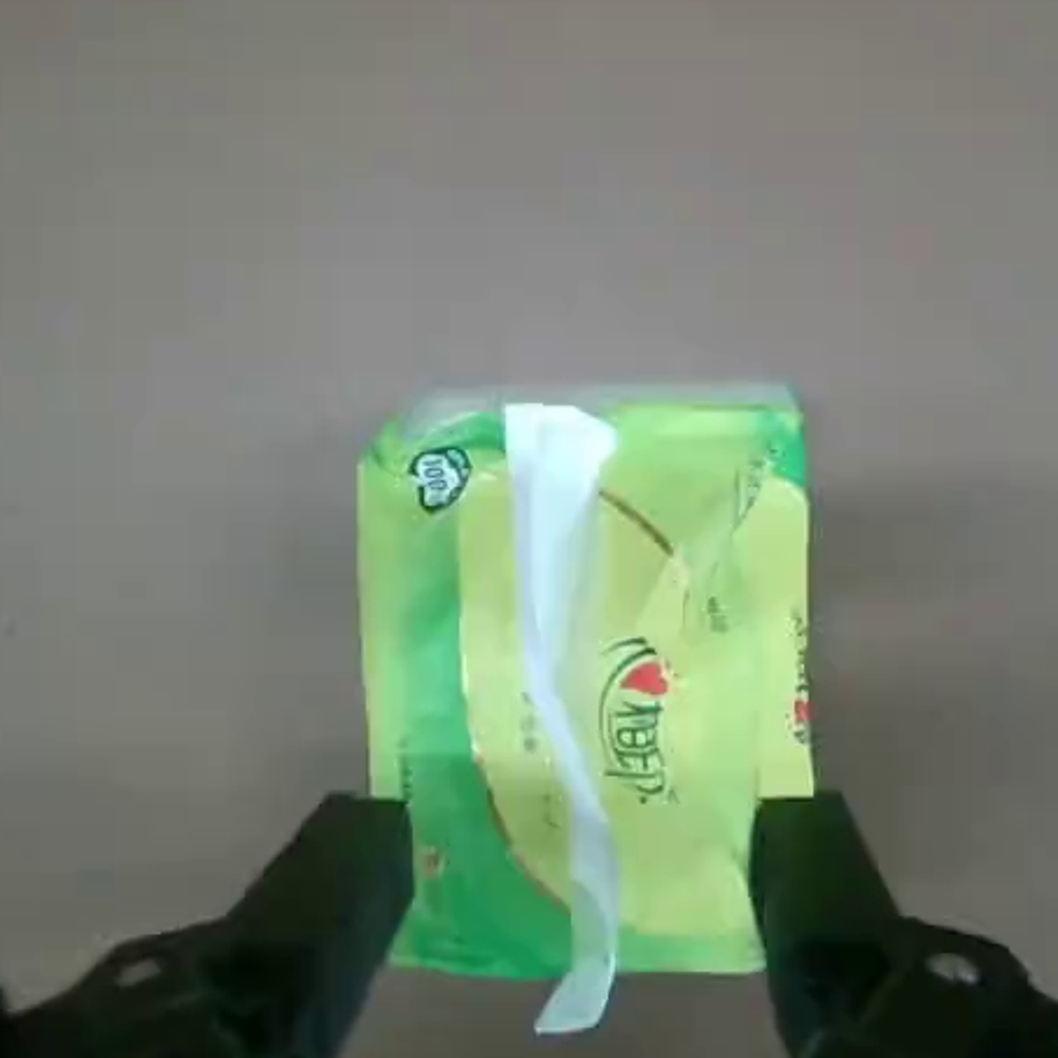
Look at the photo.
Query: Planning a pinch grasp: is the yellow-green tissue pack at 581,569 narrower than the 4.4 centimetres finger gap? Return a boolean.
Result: false
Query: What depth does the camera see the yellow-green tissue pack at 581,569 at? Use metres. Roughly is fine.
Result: 0.18 metres
